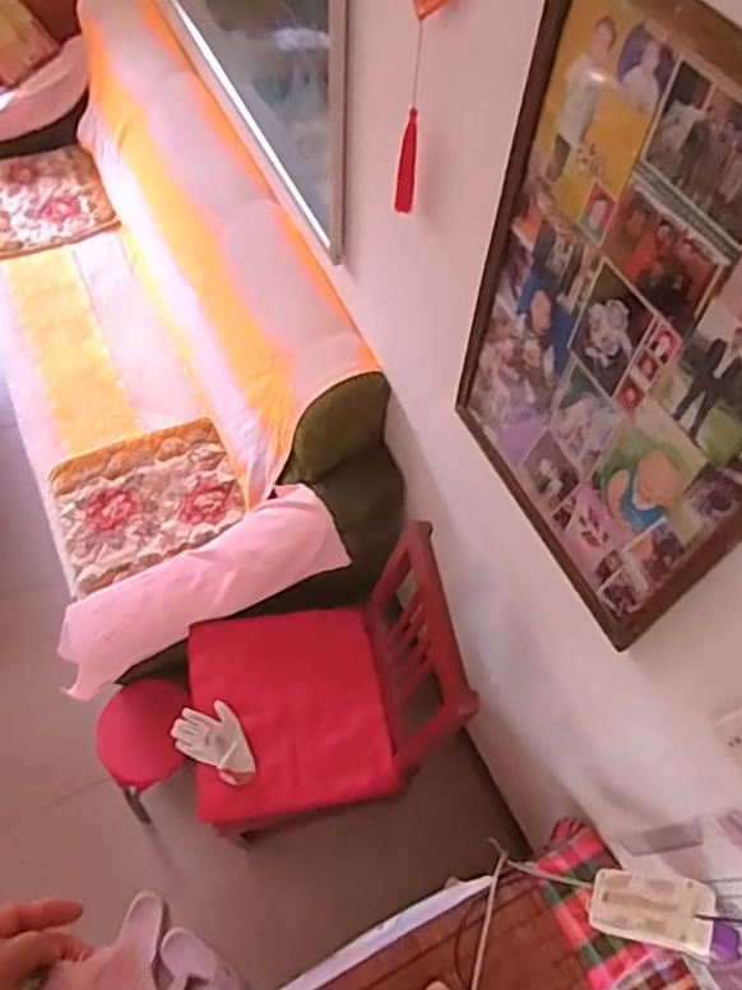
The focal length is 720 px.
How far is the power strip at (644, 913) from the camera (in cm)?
92.0
